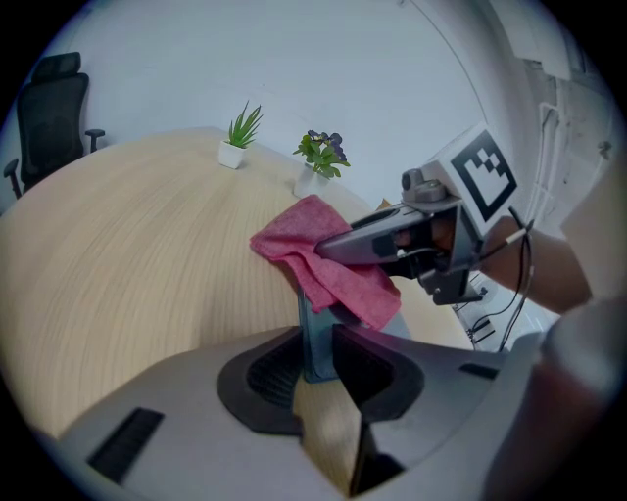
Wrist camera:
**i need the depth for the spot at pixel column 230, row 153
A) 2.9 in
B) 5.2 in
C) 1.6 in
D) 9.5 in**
D

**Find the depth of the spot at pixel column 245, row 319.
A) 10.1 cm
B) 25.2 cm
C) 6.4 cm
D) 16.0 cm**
A

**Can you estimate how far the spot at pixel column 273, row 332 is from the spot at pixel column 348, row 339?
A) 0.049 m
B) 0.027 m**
A

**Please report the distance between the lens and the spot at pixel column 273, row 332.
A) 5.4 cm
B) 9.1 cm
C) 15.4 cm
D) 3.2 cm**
B

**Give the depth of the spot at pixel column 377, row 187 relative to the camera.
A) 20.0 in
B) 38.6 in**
B

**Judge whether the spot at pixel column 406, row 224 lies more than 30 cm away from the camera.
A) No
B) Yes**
A

